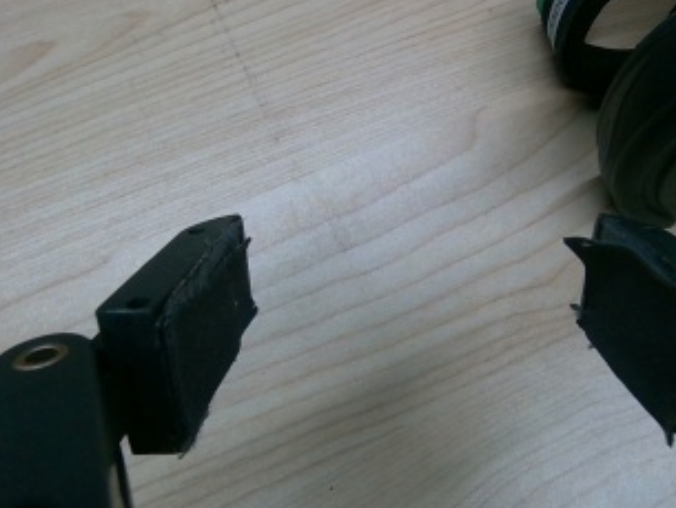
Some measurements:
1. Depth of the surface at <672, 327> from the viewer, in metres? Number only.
0.07
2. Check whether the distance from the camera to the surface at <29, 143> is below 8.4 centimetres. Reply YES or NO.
NO
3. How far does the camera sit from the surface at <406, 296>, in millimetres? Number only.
150
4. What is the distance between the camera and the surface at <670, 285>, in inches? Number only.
3
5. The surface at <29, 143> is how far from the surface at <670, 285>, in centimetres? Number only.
20
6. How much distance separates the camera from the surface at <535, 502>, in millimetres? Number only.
127
